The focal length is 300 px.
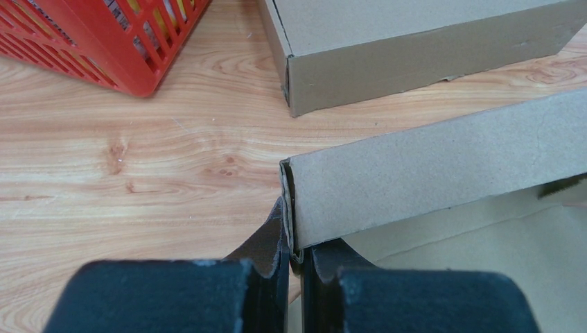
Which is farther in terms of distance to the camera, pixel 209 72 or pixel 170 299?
pixel 209 72

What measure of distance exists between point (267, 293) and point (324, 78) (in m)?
0.199

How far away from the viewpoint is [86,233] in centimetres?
21.7

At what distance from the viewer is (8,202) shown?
226 mm

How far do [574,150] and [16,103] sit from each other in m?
0.367

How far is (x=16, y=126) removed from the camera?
250 millimetres

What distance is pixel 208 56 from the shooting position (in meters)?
0.276

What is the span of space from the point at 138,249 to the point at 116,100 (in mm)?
131

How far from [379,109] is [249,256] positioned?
0.207 m

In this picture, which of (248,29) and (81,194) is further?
(248,29)

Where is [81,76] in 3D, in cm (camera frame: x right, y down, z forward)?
(-17.2, -7.3, 24.4)

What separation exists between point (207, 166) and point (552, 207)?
258 mm

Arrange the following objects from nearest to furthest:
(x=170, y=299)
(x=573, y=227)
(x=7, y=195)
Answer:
(x=170, y=299)
(x=573, y=227)
(x=7, y=195)

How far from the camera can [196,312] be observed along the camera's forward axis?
30 millimetres

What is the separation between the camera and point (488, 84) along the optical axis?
10.34 inches

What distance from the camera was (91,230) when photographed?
0.713ft

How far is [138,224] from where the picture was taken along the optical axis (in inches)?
8.62

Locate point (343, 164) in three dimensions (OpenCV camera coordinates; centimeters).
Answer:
(1.5, -0.1, 9.2)

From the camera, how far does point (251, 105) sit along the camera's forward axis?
25.6cm

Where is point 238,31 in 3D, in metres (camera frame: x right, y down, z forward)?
(-0.053, -0.129, 0.287)

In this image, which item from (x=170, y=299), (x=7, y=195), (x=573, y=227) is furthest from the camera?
(x=7, y=195)

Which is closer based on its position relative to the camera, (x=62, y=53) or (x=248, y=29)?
(x=62, y=53)
